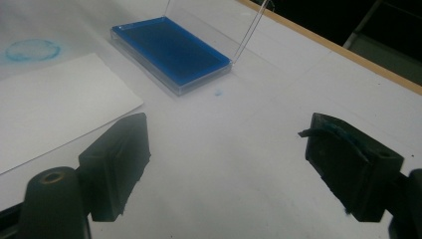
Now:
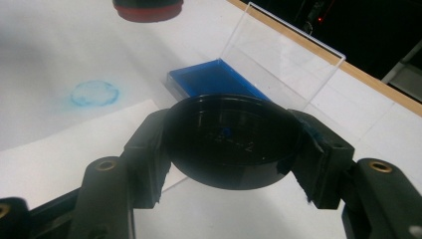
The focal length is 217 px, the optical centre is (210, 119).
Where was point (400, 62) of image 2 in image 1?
[354, 32]
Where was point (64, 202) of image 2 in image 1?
on the gripper
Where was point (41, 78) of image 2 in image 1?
out of view
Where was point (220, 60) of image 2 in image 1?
[165, 17]
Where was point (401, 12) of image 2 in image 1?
out of view
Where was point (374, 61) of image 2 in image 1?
[332, 33]
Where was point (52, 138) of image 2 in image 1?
out of view
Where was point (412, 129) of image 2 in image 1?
[344, 71]
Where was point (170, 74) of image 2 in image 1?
[113, 29]
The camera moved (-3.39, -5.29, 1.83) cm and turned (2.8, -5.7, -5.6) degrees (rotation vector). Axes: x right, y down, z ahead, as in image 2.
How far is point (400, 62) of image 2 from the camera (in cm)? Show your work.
Same point in image 1: (354, 32)
Lens distortion: small
Without the rotation = (354, 32) rotated by (-2.8, 5.7, 5.6) degrees = (392, 54)
Disparity in x = 392 - 400 = -8 px, too small to triangulate
Depth ≈ 130.6 cm
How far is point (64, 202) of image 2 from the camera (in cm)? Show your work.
Same point in image 1: it moves with the camera, so can't triangulate
Depth ≈ 5.8 cm
